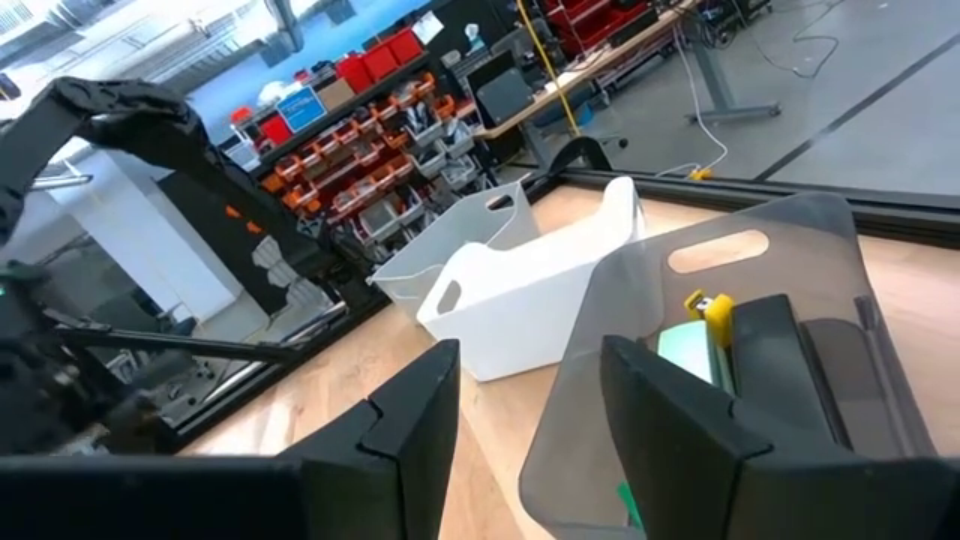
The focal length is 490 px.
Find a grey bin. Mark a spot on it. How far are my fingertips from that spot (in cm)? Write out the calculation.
Where the fingertips would meet: at (529, 355), depth ≈ 10.9 cm
Grey bin: at (405, 285), depth ≈ 54.4 cm
Ahead = object depth − fingertip depth = 54.4 − 10.9 = 43.5 cm
Right of the fingertips ≈ -9.6 cm
Down from the fingertips ≈ -0.4 cm
Straight-line distance = √(ahead² + right² + down²) = √(43.5² + (-9.6)² + (-0.4)²) = 44.5 cm
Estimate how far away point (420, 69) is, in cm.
221.2
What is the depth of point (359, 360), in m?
0.63
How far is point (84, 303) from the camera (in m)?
4.23
